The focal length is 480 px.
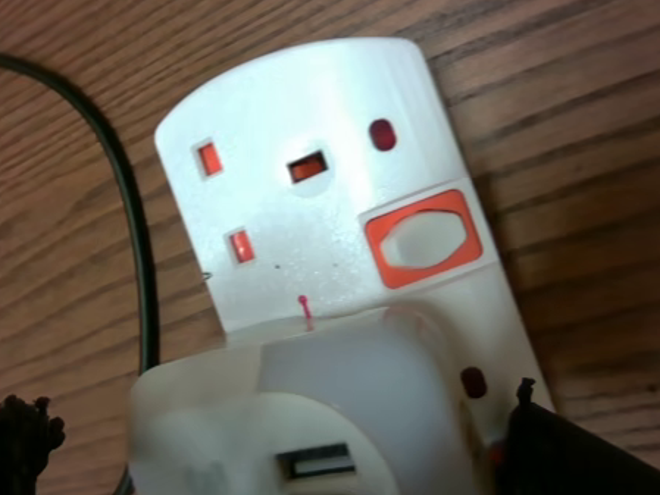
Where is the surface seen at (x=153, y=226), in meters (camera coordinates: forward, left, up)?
(0.148, 0.057, 0.007)

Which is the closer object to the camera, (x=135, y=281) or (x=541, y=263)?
(x=541, y=263)

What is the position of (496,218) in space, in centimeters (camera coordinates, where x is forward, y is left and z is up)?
(12.0, -4.0, 0.7)

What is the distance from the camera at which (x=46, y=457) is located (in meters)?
0.089

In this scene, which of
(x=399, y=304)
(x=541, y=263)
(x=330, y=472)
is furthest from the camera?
(x=541, y=263)

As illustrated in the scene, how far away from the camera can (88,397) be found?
0.165m

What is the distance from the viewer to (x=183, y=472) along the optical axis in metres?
0.084

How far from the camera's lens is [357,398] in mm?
73

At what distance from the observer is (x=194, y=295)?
0.482ft

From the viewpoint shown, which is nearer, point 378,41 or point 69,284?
point 378,41

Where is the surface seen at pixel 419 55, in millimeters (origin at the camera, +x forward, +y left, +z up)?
(102, -18, 40)

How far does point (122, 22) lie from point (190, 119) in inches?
2.30

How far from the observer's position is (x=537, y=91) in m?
0.114

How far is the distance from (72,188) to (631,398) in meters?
0.171

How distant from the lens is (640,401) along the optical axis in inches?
4.60

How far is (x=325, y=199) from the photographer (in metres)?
0.104

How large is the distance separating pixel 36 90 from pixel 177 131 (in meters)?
0.081

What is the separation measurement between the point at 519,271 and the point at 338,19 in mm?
78

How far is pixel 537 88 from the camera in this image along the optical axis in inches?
4.50

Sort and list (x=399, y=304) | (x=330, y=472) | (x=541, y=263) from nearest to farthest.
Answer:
(x=330, y=472) < (x=399, y=304) < (x=541, y=263)

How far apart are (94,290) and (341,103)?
0.365ft

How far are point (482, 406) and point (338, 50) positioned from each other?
80 millimetres
